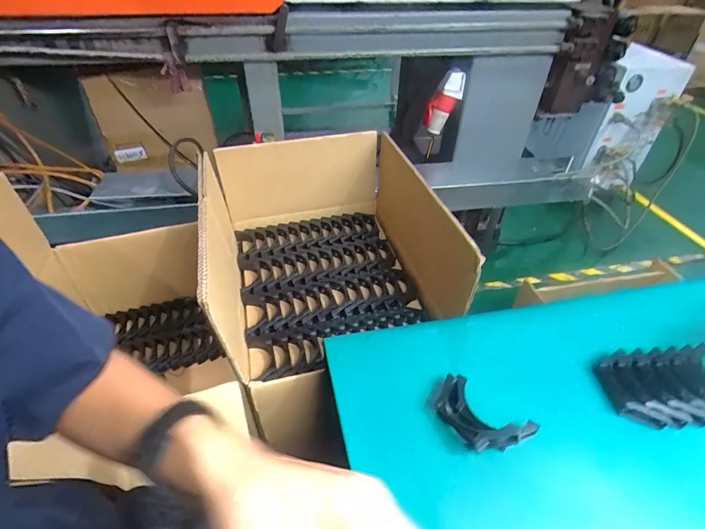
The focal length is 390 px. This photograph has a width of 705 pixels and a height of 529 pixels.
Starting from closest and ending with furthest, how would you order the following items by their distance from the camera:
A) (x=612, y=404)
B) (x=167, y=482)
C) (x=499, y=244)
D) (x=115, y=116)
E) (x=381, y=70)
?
1. (x=167, y=482)
2. (x=612, y=404)
3. (x=115, y=116)
4. (x=499, y=244)
5. (x=381, y=70)

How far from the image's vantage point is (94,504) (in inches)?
15.58

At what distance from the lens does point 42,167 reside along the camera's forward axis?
117.3 cm

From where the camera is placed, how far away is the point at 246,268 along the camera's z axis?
735 mm

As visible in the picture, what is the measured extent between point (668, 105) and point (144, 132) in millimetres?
2252

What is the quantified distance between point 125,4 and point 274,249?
2.721ft

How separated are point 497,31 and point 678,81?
3.861 feet

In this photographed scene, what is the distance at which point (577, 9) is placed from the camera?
1302 millimetres

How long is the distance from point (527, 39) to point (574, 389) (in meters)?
1.26

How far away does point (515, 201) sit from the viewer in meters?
1.33

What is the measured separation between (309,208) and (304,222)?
0.04 m

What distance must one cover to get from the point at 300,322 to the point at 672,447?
18.91 inches

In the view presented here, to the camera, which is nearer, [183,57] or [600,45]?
[183,57]

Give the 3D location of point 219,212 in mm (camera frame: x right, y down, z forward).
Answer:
(-249, -97, 732)

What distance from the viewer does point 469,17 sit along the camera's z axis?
1.15 metres

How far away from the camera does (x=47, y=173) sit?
1.18 metres

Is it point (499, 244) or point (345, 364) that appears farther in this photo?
point (499, 244)

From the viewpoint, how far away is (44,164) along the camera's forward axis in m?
1.21

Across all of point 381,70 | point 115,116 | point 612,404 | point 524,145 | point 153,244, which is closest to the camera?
point 612,404

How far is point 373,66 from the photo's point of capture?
254.6cm

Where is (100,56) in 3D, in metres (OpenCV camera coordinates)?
(-0.684, -0.564, 1.060)

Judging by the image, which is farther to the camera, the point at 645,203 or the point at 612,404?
the point at 645,203

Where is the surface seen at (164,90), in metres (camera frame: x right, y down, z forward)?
(-0.614, -0.566, 1.274)
